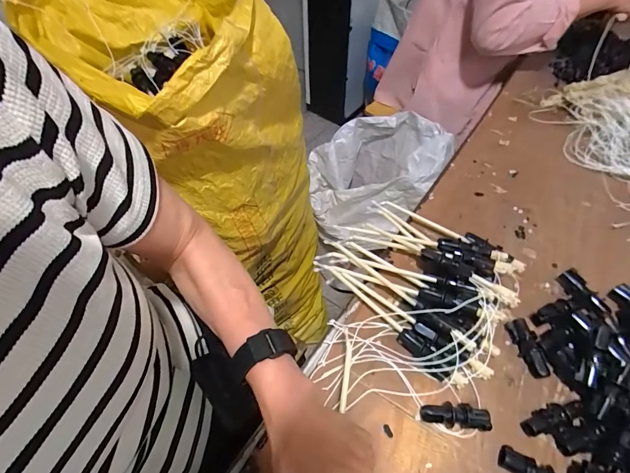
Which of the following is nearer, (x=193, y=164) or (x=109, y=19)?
(x=193, y=164)

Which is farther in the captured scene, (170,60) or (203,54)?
(170,60)

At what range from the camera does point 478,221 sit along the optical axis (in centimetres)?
52.5

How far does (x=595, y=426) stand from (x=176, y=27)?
31.15 inches

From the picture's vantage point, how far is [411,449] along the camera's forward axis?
350mm

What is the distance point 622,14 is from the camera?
2.182ft

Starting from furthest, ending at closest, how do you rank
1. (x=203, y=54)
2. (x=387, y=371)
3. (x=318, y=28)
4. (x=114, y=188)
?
(x=318, y=28) > (x=387, y=371) > (x=203, y=54) > (x=114, y=188)

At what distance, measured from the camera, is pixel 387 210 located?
50.5cm

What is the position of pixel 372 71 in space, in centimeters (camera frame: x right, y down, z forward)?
(22.1, -63.8, 136.5)

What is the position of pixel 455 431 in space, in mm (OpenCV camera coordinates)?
(146, 202, 359)

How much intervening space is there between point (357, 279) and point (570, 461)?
0.932ft

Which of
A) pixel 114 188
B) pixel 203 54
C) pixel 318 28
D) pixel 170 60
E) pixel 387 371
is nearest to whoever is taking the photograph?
pixel 114 188

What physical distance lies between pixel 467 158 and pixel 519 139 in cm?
12.4

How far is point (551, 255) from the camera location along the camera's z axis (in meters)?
0.492

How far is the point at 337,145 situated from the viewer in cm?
95.3

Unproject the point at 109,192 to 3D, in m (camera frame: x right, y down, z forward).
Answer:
(-0.136, -0.029, 0.232)

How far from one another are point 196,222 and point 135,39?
0.448 metres

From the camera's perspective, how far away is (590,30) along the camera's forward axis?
82.4cm

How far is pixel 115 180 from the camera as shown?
0.236 meters

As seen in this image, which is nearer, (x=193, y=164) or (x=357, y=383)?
(x=357, y=383)

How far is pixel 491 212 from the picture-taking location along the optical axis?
53.1cm

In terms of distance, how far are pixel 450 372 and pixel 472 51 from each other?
0.711 m

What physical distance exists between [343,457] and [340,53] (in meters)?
1.351
